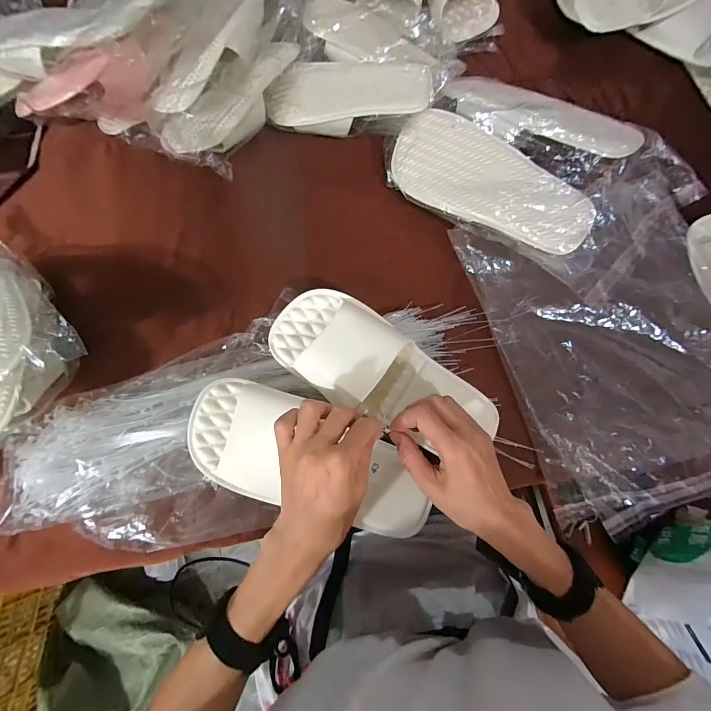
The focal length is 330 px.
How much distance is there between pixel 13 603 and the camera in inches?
34.21

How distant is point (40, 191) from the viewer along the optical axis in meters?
0.499

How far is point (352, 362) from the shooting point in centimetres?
34.3

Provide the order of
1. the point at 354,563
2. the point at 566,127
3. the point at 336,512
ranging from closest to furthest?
the point at 336,512
the point at 566,127
the point at 354,563

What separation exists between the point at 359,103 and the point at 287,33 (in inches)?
5.86

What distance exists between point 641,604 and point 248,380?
77.0 centimetres

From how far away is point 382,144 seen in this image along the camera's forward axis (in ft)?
1.595

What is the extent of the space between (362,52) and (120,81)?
0.332 m

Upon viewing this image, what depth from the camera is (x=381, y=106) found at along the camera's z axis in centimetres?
46.1

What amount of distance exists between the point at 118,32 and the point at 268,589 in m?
0.583

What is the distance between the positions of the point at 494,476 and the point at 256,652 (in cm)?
23.4

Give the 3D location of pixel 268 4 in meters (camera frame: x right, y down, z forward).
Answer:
(-0.118, -0.476, 0.455)

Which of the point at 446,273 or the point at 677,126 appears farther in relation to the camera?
the point at 677,126

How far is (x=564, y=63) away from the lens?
0.568 meters

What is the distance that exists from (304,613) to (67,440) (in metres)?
0.360

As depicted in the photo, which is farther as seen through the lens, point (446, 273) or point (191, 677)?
point (446, 273)

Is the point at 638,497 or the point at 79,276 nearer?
the point at 638,497

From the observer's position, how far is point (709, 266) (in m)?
0.427

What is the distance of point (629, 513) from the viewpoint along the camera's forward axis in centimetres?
34.2

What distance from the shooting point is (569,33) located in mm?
581

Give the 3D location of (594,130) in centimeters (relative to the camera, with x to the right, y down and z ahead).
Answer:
(29.5, -27.6, 41.4)

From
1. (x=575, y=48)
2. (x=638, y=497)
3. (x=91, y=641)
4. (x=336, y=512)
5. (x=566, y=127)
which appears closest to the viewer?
(x=336, y=512)

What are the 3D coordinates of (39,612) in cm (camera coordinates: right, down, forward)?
(-88.9, 72.6, 94.0)
